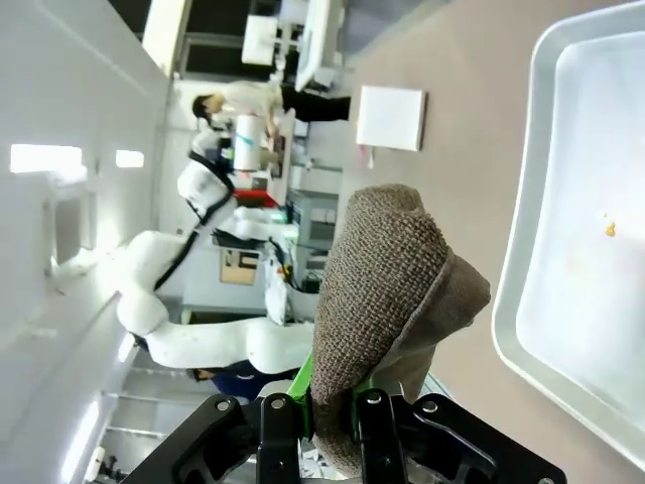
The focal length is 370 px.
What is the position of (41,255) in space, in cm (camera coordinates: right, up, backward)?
(-202.1, -4.4, -210.9)

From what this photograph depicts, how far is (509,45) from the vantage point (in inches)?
14.70

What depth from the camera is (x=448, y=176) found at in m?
0.522

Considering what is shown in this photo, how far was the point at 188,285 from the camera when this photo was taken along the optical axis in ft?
17.386

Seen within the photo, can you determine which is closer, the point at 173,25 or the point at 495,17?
the point at 495,17

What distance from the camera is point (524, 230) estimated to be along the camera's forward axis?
0.340m

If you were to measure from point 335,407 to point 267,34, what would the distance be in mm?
5220

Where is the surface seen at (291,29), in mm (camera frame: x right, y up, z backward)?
(-401, 2868, -4220)

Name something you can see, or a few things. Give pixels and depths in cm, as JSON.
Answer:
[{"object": "cloth", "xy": [388, 292], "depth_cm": 10.0}]

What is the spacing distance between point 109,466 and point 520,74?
146.03 inches

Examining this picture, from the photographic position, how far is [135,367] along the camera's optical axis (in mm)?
4139

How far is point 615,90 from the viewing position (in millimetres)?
231

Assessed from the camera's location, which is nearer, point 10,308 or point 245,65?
point 10,308

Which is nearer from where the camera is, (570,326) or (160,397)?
(570,326)

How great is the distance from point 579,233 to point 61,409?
132.57 inches

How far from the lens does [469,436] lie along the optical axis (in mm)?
82

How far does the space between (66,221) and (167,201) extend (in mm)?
3097

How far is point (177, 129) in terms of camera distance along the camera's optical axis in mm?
5356
